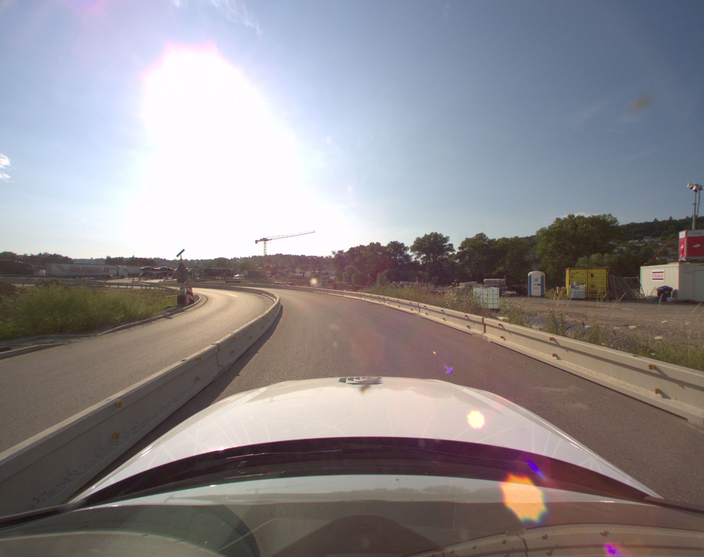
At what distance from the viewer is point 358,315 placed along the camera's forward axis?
10968 mm

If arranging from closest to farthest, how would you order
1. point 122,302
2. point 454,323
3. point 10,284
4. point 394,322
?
point 454,323 → point 394,322 → point 122,302 → point 10,284

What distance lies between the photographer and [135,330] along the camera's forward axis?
9069 millimetres

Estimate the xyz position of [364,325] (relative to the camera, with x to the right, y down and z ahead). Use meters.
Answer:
(0.26, 1.53, 8.49)

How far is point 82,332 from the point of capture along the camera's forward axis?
8.87 meters

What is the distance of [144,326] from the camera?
9.93m

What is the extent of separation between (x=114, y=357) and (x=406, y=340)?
21.4 ft

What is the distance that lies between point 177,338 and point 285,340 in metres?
3.38

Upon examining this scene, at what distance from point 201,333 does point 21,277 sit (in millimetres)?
88257

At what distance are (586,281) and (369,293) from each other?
60.5 feet

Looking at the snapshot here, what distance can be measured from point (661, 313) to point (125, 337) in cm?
2234

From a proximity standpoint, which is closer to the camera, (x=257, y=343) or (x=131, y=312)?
(x=257, y=343)

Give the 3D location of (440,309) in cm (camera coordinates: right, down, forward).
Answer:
(268, 101, 840)

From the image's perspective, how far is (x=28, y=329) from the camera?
26.9 ft

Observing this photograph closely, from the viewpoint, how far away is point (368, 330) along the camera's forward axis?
7746 millimetres

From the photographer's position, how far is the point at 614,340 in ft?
13.9

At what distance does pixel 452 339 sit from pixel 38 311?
12817mm

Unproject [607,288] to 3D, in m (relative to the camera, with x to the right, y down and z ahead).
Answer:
(19.84, 0.89, 20.82)

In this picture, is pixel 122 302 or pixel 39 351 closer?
pixel 39 351

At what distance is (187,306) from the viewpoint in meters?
16.4

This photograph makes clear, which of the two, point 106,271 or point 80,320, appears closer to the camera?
point 80,320

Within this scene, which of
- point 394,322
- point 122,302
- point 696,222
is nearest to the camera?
point 394,322

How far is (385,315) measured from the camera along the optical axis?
10.6 m
